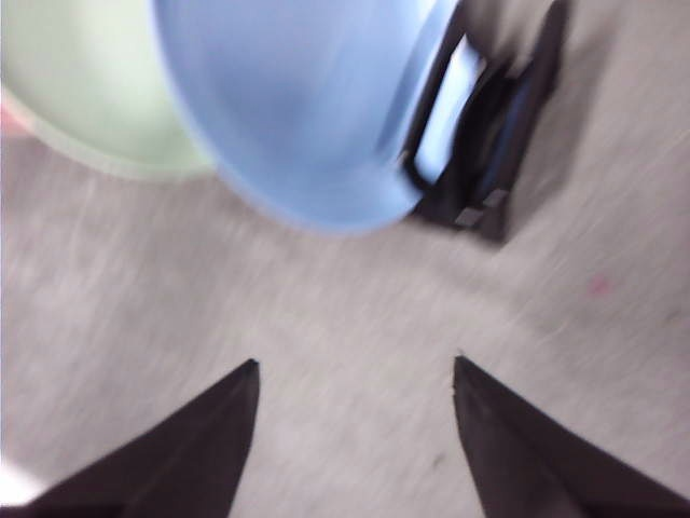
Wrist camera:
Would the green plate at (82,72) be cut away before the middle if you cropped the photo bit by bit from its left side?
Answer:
yes
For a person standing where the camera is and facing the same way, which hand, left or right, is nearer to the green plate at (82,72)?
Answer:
left
